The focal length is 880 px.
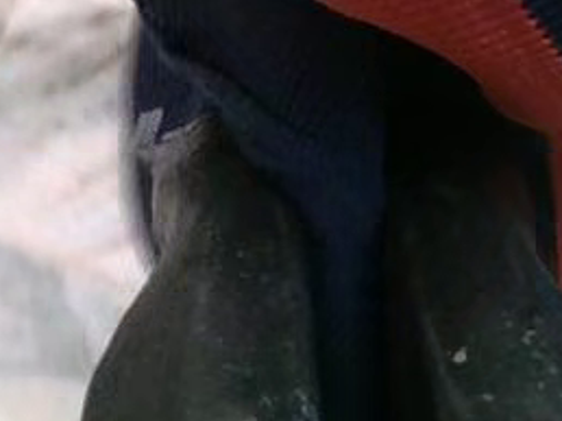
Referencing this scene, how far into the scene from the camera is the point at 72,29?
0.94m

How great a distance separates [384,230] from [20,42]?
921 mm

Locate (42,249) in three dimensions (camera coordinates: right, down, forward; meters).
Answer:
(-0.223, 0.037, 0.815)

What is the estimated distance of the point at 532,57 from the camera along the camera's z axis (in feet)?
0.20

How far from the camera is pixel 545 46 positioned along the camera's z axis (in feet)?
0.20

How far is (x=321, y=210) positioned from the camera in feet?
0.23

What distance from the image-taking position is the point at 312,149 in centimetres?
7.0

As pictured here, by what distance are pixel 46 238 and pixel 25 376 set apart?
0.13m

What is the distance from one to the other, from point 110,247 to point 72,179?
0.08m

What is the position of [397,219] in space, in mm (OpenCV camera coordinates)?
(9, 1, 70)

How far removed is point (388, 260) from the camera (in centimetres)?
6.8

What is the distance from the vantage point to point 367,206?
7.1cm

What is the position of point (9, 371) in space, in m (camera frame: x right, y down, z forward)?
(-0.235, 0.139, 0.764)

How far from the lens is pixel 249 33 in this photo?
0.229ft

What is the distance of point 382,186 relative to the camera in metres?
0.07
